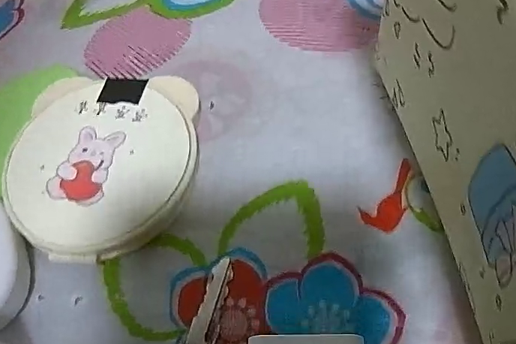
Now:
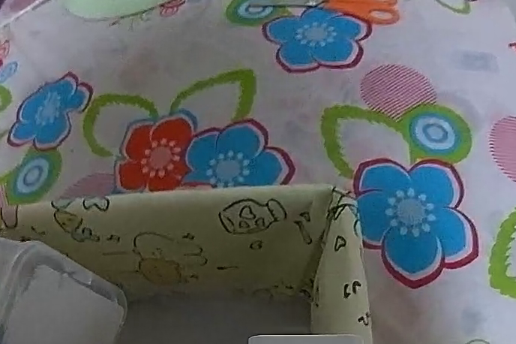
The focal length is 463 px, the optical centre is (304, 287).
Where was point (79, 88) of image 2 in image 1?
out of view
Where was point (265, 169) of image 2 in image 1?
out of view
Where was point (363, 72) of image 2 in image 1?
out of view
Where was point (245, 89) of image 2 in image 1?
out of view
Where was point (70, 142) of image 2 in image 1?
out of view
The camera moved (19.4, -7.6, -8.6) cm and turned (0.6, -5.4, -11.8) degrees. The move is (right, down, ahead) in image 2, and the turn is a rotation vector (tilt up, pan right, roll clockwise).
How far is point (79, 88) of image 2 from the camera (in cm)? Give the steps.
Same point in image 1: out of view, so can't triangulate
Depth: about 32.0 cm
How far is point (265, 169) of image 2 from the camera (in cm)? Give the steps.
Same point in image 1: out of view, so can't triangulate
Depth: about 27.9 cm
